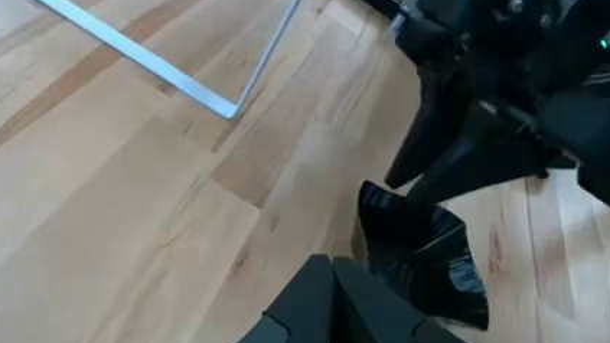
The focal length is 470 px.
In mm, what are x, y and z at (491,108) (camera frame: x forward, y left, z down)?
(252, -98, -33)

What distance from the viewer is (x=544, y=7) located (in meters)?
0.237

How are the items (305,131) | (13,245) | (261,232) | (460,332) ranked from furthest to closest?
(305,131), (460,332), (261,232), (13,245)

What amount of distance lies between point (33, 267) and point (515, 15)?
25.7cm

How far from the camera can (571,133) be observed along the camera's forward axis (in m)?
0.203

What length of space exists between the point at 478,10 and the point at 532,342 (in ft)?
0.779

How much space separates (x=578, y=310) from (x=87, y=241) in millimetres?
376

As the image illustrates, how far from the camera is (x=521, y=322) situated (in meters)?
0.338

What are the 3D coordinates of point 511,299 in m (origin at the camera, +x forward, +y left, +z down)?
(0.349, -0.155, 0.096)

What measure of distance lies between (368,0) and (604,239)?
14.58 inches

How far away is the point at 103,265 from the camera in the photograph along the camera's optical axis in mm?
222

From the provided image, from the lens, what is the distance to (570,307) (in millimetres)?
377

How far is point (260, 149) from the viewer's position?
326 millimetres

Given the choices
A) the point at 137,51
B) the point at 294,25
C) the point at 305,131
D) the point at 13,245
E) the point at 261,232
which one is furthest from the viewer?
the point at 294,25

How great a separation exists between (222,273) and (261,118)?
0.135 metres

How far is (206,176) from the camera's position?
288 millimetres

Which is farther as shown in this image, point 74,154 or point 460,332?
point 460,332

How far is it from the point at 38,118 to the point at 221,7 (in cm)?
20.9

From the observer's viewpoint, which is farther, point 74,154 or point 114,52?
point 114,52

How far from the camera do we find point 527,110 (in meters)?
0.241

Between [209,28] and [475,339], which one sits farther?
[209,28]

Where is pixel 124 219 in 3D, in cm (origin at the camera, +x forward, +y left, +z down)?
(24.3, 9.5, 2.6)

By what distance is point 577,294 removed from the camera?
39.4cm
